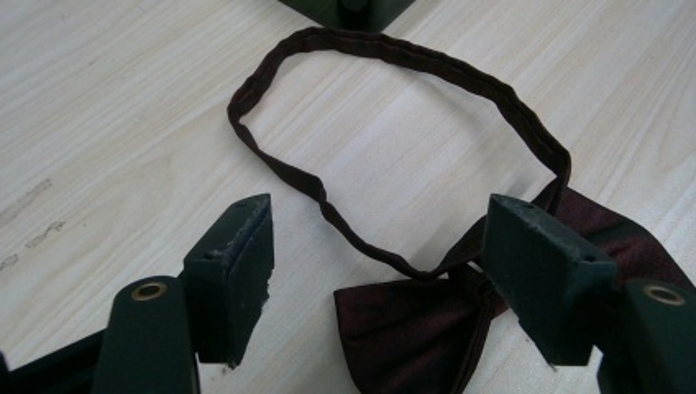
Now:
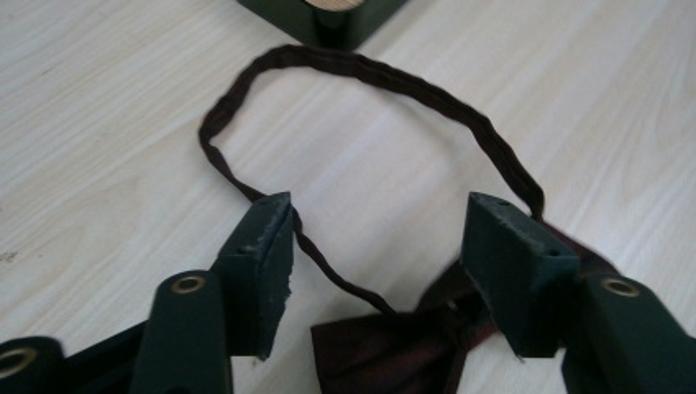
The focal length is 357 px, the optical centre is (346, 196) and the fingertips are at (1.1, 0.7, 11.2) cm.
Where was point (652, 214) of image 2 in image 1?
[690, 188]
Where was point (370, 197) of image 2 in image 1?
[393, 170]
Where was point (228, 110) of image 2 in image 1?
[256, 91]
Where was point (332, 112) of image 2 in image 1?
[356, 91]
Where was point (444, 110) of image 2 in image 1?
[467, 86]
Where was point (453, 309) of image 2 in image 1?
[475, 268]
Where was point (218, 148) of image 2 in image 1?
[247, 126]
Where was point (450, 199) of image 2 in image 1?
[474, 171]
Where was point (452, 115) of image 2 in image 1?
[475, 91]
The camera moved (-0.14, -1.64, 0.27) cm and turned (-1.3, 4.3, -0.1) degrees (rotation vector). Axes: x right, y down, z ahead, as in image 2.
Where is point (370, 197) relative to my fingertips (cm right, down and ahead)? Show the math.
Same point in image 1: (393, 170)
Lens distortion: small
Corrected for the turn = (393, 170) rotated by (1.3, -4.3, 0.1) degrees = (366, 162)
Shift in y = 162 - 197 = -35 px
Pixels from centre = 162 - 196 = -34 px
Depth = (focal length * move down - pixels from centre * move ahead) / shift = (357 * (-1.64) - (-34) * 0.27) / (-35) = (-585.48 - (-9.18)) / (-35) = -576.3 / (-35) = 16.5 cm
Right of the camera = (x - centre x) * depth / focal length = (370 - 346) * 16.5 / 357 = 1.1 cm
Down from the camera = (y - centre y) * depth / focal length = (197 - 196) * 16.5 / 357 = 0.0 cm
Offset = (right, down, depth) - fingertips = (1.1, 0.0, 16.5) - (1.1, 0.7, 11.2) = (0.0, -0.7, 5.3) cm
Between the fingers? no
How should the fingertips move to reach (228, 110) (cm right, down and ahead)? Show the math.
Same point in image 1: (256, 91)
Lens distortion: small
Corrected for the turn = (256, 91) rotated by (1.3, -4.3, 0.1) degrees = (226, 79)
Shift in y = 79 - 110 = -31 px
Pixels from centre = 79 - 196 = -117 px
Depth = (focal length * move down - pixels from centre * move ahead) / shift = (357 * (-1.64) - (-117) * 0.27) / (-31) = (-585.48 - (-31.59)) / (-31) = -553.89 / (-31) = 17.9 cm
Right of the camera = (x - centre x) * depth / focal length = (228 - 346) * 17.9 / 357 = -5.9 cm
Down from the camera = (y - centre y) * depth / focal length = (110 - 196) * 17.9 / 357 = -4.3 cm
Offset = (right, down, depth) - fingertips = (-5.9, -4.3, 17.9) - (1.1, 0.7, 11.2) = (-7.0, -5.0, 6.7) cm
Between the fingers? no
